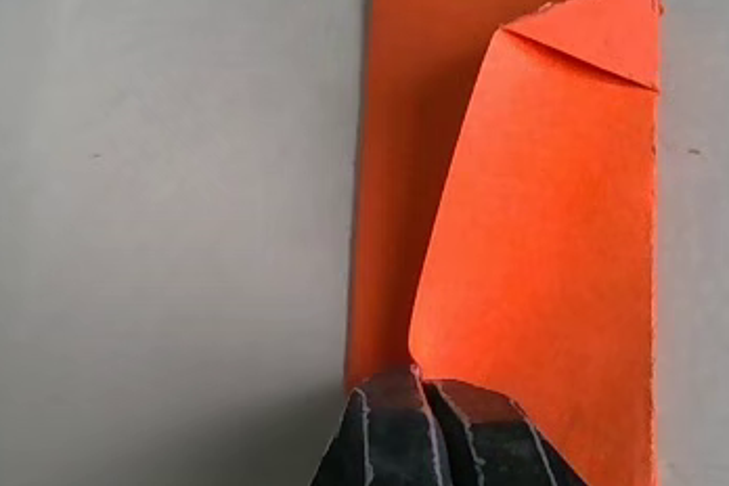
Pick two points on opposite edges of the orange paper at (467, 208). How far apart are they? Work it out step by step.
Real size ≈ 4.2 cm
Endpoints: (357, 208), (652, 208)
Size in the image = 652 - 357 = 295 px
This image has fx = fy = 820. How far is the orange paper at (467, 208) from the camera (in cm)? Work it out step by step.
Distance = focal length · real size / size in the image = 820 · 4.2 / 295 = 11.7 cm
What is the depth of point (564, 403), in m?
0.104
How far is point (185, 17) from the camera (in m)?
0.137
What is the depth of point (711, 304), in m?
0.113
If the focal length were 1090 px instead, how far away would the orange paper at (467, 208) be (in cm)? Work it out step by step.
Distance = focal length · real size / size in the image = 1090 · 4.2 / 295 = 15.5 cm
